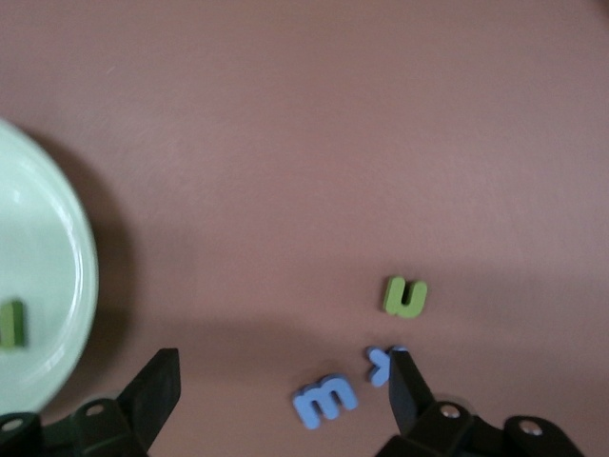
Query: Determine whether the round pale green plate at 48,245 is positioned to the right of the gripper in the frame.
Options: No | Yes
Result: No
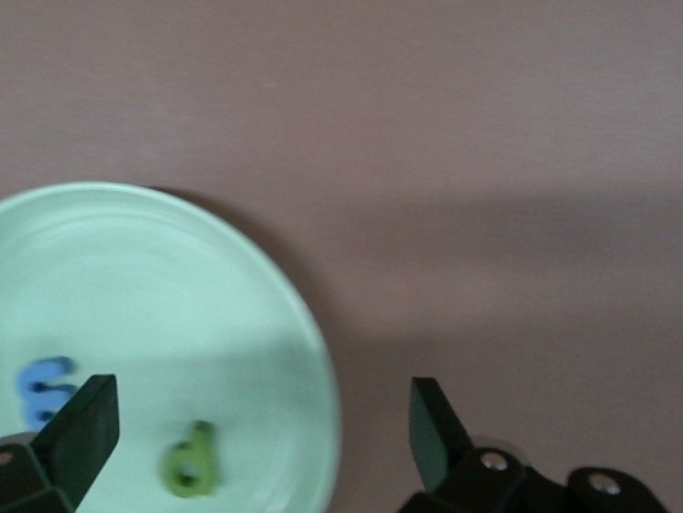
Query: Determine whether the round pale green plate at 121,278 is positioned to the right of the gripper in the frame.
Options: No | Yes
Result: No
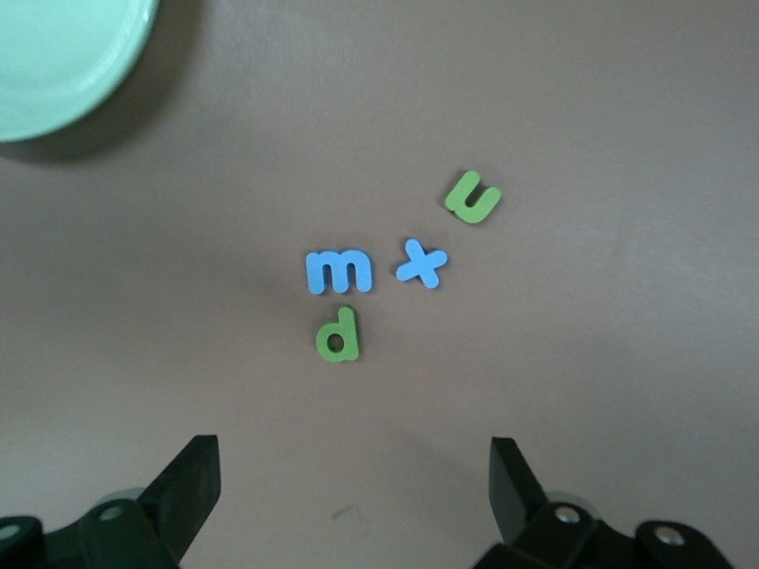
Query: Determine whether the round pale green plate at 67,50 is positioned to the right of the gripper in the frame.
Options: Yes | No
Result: No
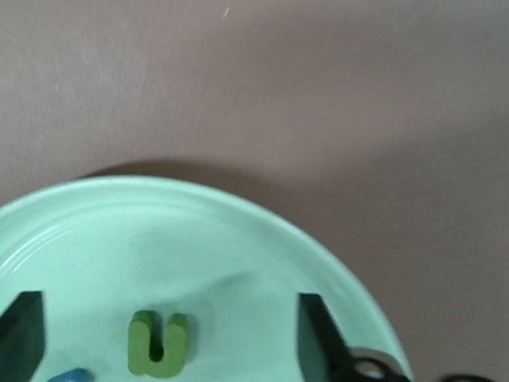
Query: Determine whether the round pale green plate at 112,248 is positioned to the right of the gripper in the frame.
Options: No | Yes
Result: No
